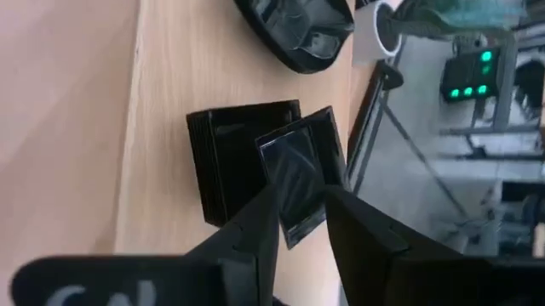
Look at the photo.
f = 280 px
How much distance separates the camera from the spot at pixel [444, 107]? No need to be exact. Roughly 350 centimeters
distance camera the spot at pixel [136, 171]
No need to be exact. Roughly 16 centimeters
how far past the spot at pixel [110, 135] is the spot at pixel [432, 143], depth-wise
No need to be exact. Roughly 298 centimeters
